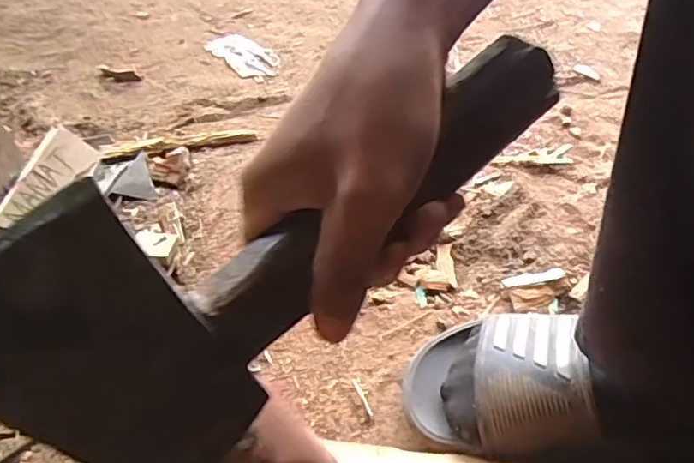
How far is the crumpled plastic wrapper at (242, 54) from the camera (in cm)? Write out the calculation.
Edge pixels: (211, 40), (276, 75)
Actual size ≈ 10.7 cm
Size in the image = sqrt((276 - 211)^2 + (75 - 40)^2) = 74 px
Focal length ≈ 560 px
Depth = focal length * actual size / size in the image = 560 * 10.7 / 74 = 81.0 cm
